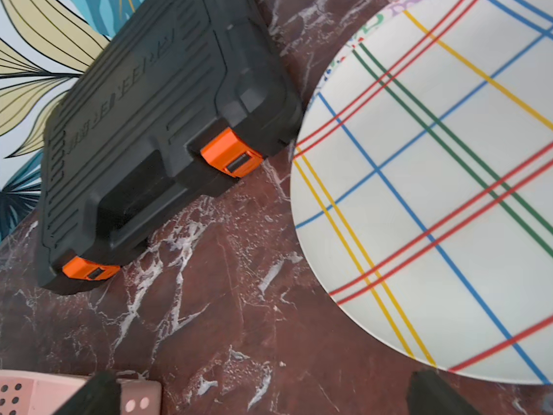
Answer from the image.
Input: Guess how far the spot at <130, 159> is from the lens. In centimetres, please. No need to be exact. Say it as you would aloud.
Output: Thirty-three centimetres
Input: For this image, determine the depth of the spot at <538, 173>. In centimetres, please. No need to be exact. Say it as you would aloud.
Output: Twenty centimetres
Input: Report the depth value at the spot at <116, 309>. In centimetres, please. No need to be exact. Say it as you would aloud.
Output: Forty centimetres
